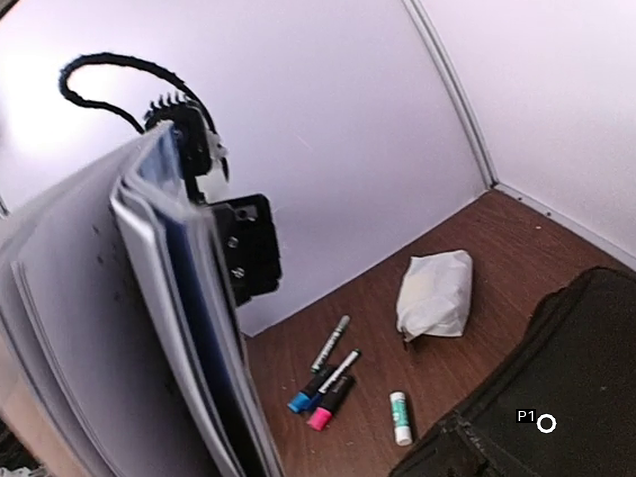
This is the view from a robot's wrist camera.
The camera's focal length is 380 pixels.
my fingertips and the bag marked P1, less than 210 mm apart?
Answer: No.
